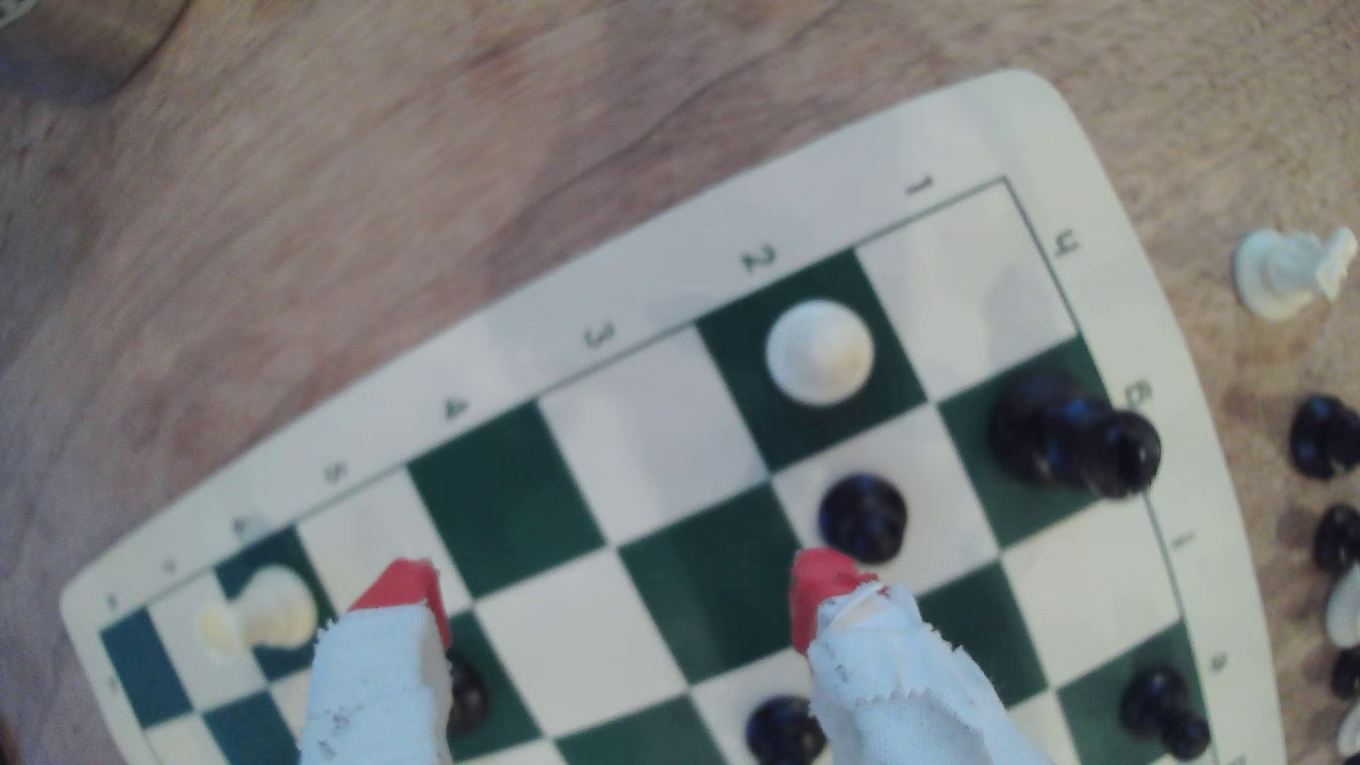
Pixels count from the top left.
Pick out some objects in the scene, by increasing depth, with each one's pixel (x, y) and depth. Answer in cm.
1. black chess piece: [1046, 429], 15.3 cm
2. white chess piece: [1277, 273], 15.5 cm
3. black chess piece: [1324, 435], 15.7 cm
4. black chess piece: [1156, 703], 16.7 cm
5. white chess piece: [819, 353], 16.9 cm
6. black chess piece: [864, 517], 17.1 cm
7. white chess piece: [275, 608], 18.1 cm
8. green and white chessboard: [603, 469], 18.6 cm
9. black chess piece: [470, 706], 18.7 cm

